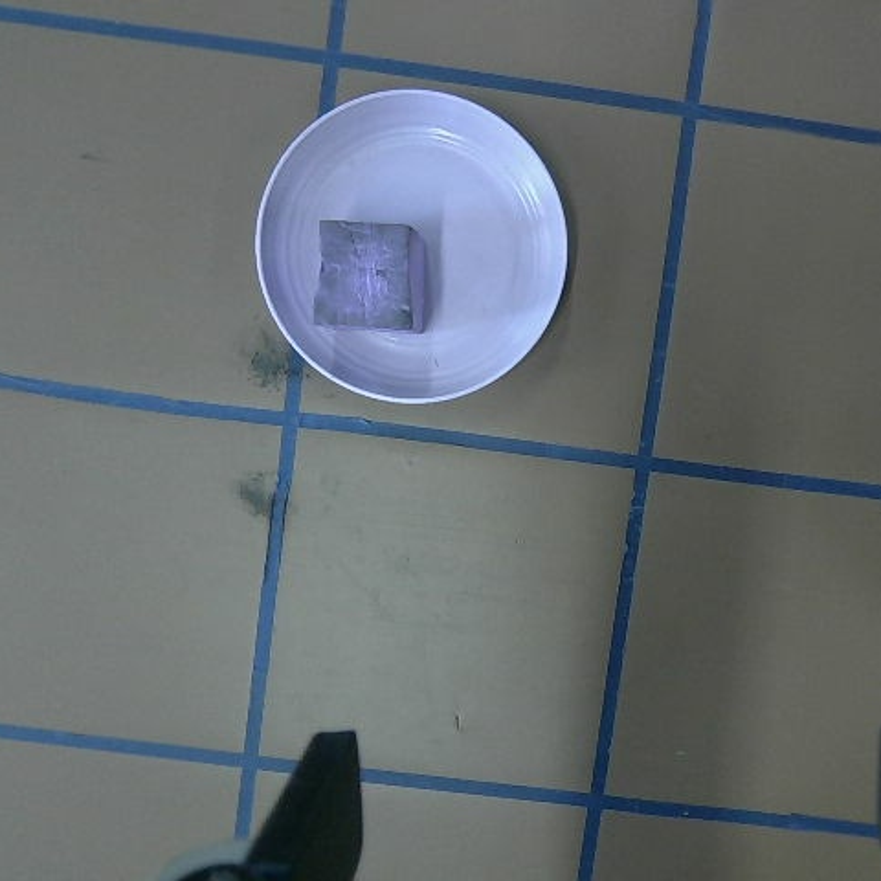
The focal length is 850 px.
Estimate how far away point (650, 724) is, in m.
0.59
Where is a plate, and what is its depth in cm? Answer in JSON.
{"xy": [424, 160], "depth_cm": 56.2}
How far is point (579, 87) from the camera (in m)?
0.57
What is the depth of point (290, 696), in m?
0.58
